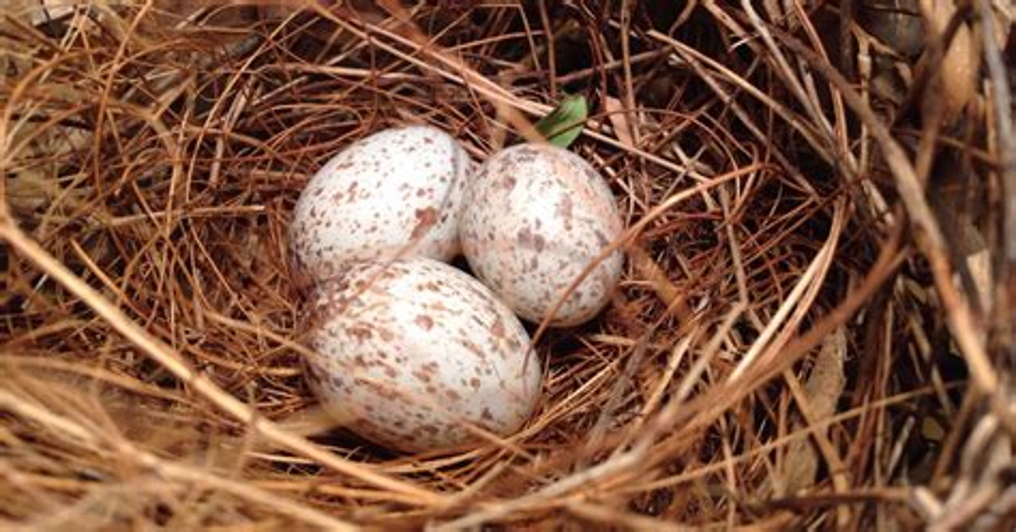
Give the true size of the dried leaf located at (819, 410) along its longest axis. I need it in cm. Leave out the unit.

1.6

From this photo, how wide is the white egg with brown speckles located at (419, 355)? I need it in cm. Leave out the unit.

1.8

